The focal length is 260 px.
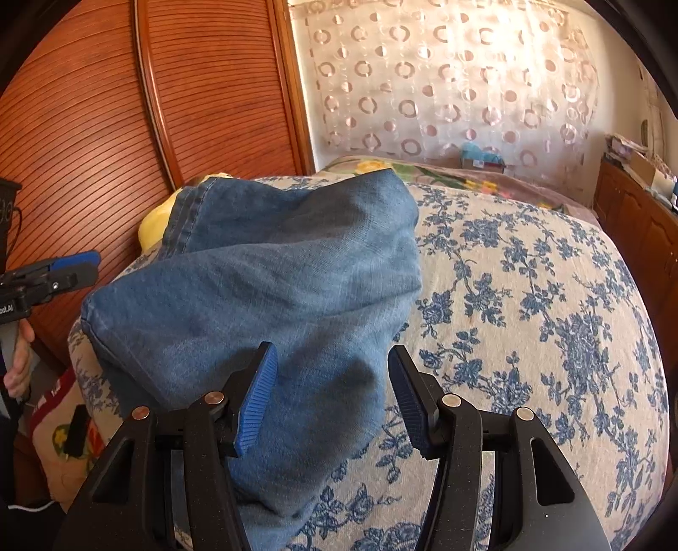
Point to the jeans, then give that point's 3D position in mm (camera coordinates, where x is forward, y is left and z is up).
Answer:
(263, 297), at (143, 38, -9)

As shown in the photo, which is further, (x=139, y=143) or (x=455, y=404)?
(x=139, y=143)

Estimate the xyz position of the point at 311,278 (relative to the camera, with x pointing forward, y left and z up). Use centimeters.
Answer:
(14.5, 1.1, 0.1)

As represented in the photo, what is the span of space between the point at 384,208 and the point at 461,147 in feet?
6.40

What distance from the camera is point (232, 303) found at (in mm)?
145

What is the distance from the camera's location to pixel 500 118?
1.30 metres

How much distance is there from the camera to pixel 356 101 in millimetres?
1726

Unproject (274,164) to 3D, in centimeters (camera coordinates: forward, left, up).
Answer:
(114.0, 27.2, 55.7)

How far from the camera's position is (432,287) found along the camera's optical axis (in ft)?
0.68

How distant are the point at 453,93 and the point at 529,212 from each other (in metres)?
1.74

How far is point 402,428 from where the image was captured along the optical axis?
0.13m

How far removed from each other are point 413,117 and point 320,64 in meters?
0.89

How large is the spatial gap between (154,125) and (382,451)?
0.96 meters

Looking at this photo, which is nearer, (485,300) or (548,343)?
(548,343)

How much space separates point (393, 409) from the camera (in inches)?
5.39

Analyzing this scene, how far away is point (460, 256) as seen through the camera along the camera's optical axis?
232 mm

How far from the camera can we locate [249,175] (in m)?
1.02

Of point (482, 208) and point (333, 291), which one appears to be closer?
point (333, 291)
